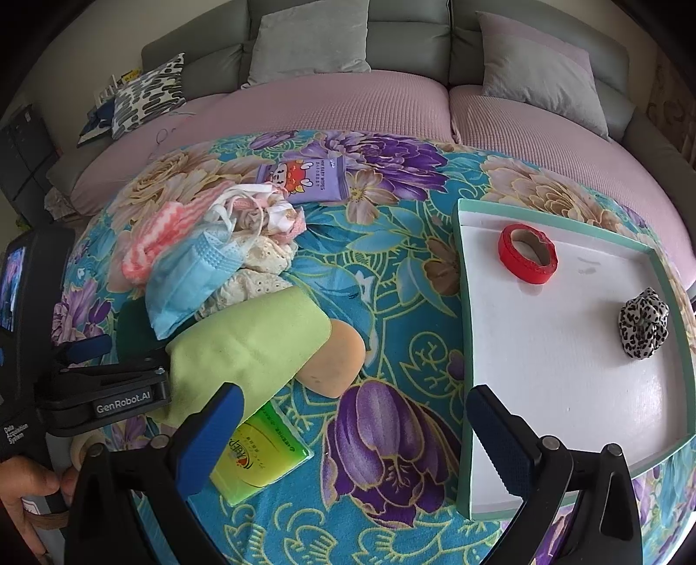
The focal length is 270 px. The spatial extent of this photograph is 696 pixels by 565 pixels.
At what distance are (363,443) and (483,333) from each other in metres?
0.110

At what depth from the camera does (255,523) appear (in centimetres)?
12.3

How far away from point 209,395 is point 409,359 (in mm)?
130

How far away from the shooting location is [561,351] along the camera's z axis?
15.7 centimetres

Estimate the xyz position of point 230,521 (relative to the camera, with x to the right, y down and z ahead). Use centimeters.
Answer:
(-8.2, 14.4, 12.2)

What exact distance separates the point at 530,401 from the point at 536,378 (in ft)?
0.060

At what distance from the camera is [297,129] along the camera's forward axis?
36.0 cm

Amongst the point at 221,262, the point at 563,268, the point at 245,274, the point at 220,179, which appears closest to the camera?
the point at 221,262

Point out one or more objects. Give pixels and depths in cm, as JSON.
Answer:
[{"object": "white tray", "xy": [566, 383], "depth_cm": 14.6}, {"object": "yellow-green cloth", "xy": [257, 348], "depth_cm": 15.6}, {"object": "purple wipes pack", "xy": [305, 178], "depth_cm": 24.5}, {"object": "mask", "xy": [192, 278], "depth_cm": 13.6}]

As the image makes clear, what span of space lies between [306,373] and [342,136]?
1.079ft

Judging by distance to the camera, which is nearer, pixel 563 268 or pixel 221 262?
pixel 221 262

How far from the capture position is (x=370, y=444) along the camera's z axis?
151 mm

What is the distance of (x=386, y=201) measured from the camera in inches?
9.65

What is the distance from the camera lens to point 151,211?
27.7 cm

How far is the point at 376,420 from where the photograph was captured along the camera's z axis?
0.157 metres

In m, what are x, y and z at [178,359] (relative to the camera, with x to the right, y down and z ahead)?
(-0.110, 0.033, 0.141)

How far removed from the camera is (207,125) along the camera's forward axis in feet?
1.460

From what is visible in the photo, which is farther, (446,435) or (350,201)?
(350,201)
